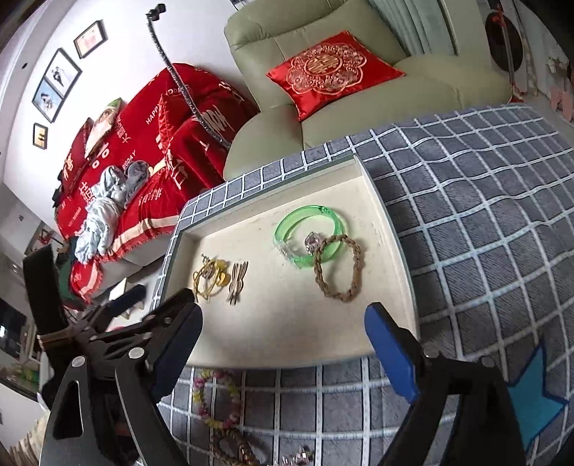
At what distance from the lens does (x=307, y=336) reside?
18.7 centimetres

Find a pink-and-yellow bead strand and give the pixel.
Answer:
(214,396)

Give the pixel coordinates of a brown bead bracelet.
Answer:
(232, 452)

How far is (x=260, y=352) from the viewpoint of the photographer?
0.197 meters

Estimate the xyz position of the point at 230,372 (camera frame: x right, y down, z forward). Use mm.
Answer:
(-58, 144, 200)

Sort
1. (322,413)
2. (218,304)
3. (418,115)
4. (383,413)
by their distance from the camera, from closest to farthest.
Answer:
1. (383,413)
2. (322,413)
3. (218,304)
4. (418,115)

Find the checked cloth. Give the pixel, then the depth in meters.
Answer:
(474, 222), 0.168 meters

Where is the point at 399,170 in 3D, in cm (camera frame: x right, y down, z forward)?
(13.7, -7.7, 24.8)

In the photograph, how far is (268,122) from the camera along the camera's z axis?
706 mm

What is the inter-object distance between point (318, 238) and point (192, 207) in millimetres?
310

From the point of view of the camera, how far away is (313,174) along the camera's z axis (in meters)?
0.272

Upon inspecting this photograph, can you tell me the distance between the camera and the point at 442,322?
0.460 feet

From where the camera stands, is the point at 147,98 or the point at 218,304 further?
the point at 147,98

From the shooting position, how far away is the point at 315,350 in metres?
0.177

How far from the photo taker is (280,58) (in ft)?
2.673

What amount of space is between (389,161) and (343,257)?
0.148m

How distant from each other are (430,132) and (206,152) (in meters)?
0.725

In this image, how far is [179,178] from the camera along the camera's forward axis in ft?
2.611

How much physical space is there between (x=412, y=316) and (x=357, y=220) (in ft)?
0.414

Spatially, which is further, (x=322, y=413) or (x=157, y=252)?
(x=157, y=252)
